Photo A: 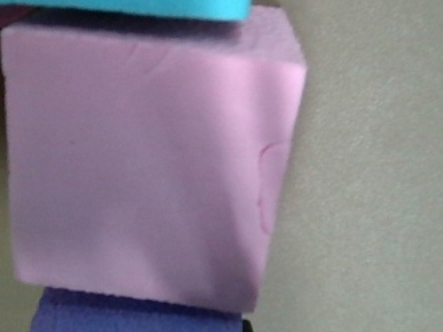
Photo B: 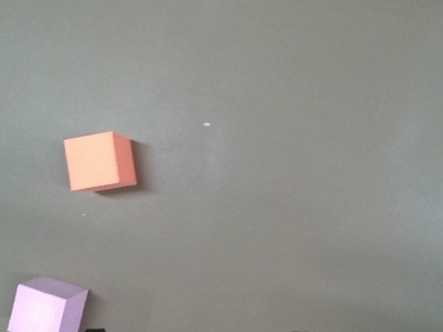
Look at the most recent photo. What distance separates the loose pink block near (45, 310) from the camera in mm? 483 millimetres
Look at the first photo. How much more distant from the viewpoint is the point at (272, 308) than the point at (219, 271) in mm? 79 millimetres
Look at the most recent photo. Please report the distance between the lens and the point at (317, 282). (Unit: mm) 508 millimetres
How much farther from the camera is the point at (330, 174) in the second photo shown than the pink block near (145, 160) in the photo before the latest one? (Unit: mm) 409 millimetres
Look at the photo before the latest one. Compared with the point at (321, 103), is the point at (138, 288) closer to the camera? yes
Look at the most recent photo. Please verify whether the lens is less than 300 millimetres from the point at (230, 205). no
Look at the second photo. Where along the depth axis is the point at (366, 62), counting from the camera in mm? 521 millimetres
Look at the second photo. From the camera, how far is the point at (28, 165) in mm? 559 millimetres
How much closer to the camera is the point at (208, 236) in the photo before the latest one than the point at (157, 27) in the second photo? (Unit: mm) 438 millimetres
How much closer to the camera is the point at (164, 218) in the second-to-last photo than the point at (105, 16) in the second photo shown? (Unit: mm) 448 millimetres
